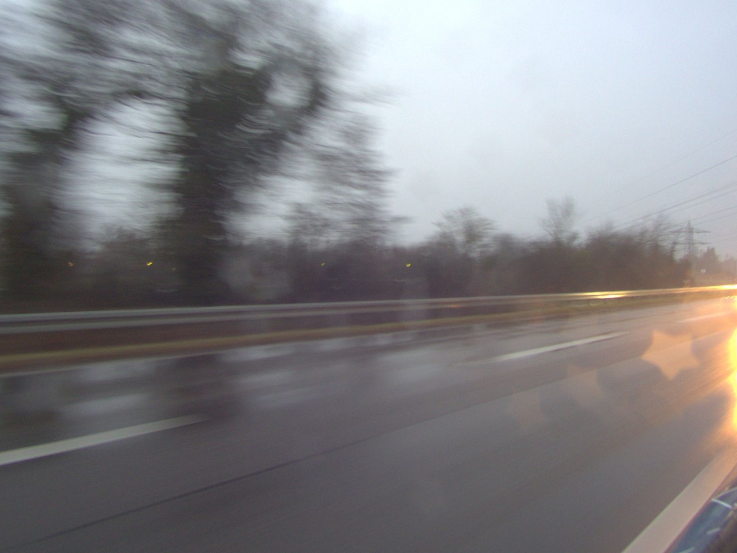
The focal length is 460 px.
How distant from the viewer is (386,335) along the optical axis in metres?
11.6

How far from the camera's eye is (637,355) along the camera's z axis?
8.60 m

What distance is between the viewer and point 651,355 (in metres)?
8.54

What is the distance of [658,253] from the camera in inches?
2087

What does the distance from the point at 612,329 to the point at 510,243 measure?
27519 millimetres

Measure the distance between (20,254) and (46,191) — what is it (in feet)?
8.20

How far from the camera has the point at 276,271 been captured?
37.6 m

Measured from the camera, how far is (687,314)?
17539mm

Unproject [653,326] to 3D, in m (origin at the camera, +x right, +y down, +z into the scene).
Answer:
(8.08, 1.37, 13.31)

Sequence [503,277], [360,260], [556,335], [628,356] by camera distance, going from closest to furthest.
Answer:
[628,356]
[556,335]
[360,260]
[503,277]

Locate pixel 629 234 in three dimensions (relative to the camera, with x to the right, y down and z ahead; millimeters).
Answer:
(25225, -3873, 45361)

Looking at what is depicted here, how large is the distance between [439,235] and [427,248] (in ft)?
9.62

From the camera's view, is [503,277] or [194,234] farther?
[503,277]

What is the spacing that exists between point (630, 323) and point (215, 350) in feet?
40.8

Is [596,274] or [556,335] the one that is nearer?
[556,335]

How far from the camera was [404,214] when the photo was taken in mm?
23164

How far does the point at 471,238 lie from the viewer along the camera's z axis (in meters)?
40.9

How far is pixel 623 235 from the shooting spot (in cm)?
4320

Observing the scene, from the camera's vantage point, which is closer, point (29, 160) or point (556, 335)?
point (556, 335)

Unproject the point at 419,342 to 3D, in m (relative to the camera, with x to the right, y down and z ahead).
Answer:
(1.15, 1.43, 10.47)

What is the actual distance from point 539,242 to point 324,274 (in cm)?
1887

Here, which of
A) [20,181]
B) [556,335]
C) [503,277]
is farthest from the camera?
[503,277]

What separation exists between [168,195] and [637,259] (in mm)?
42079
